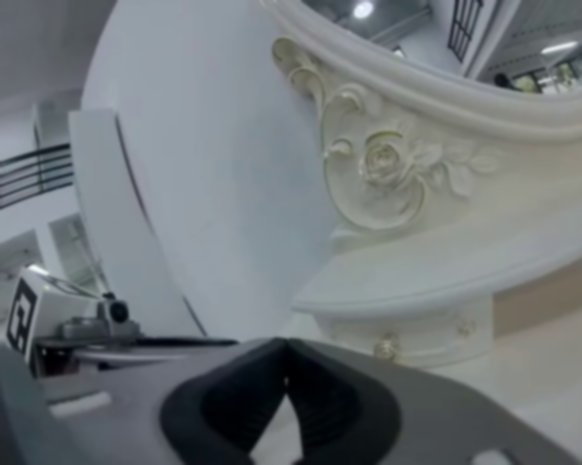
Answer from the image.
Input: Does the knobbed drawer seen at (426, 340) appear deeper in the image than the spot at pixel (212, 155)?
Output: no
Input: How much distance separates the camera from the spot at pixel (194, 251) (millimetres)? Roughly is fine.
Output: roughly 622 mm
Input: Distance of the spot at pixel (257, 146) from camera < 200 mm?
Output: no
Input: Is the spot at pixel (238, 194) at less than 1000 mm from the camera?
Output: yes
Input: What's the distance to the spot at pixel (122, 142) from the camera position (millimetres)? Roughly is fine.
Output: roughly 765 mm
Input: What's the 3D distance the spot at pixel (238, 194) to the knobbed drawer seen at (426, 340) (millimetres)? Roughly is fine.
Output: roughly 411 mm
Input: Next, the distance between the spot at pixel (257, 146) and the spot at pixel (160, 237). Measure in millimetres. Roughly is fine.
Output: roughly 690 mm
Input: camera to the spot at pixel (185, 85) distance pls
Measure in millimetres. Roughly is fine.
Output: roughly 413 mm
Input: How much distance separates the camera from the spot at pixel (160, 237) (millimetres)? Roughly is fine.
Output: roughly 776 mm
